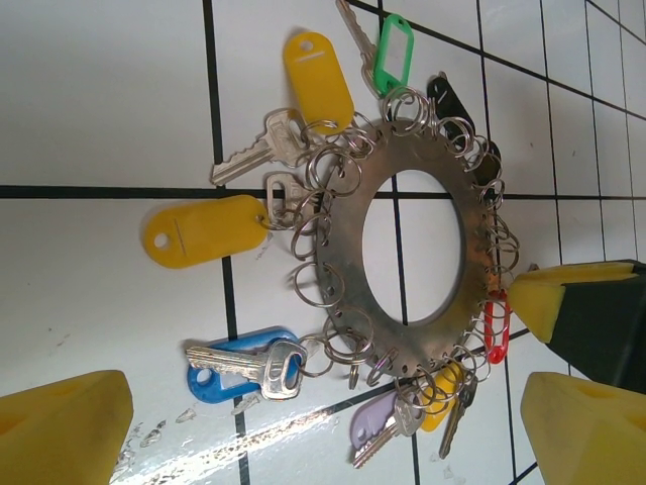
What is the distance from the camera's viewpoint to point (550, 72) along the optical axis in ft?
1.12

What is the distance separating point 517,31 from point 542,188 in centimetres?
12.4

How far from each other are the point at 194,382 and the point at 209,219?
61 millimetres

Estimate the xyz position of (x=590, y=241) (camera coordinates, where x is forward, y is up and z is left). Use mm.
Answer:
(377, 3, -257)

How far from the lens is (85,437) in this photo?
78mm

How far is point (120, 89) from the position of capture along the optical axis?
13.7 centimetres

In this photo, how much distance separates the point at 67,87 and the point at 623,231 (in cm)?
51.3

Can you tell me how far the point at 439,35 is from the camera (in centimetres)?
24.7

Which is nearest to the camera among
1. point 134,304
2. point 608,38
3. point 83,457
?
point 83,457

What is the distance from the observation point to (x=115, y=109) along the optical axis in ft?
0.44

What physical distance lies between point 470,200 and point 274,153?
0.14 m

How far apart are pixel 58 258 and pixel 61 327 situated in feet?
0.07

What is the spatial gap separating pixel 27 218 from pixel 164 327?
0.06 m

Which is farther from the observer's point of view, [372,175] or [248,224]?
[372,175]

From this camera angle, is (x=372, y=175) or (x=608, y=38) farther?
(x=608, y=38)

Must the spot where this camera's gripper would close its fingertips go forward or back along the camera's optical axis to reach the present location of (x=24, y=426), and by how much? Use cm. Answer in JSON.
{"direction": "back", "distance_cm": 2.7}

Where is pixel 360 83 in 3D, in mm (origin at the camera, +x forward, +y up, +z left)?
(205, 83, -21)

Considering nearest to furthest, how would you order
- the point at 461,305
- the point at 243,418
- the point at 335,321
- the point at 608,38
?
the point at 243,418, the point at 335,321, the point at 461,305, the point at 608,38

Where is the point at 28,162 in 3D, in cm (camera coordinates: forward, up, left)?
(12.0, 2.5, 8.9)

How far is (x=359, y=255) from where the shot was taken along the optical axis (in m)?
0.20

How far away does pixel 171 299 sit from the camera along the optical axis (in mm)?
144

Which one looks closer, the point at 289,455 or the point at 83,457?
the point at 83,457

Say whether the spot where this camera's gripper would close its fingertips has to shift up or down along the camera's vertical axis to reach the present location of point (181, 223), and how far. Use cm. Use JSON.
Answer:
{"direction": "up", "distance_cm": 4.2}

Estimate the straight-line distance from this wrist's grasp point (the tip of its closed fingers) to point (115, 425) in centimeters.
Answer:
4.8

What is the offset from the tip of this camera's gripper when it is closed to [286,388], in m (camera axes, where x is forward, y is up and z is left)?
(0.077, -0.027, 0.016)

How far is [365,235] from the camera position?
0.20 meters

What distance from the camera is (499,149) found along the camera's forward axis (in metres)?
0.28
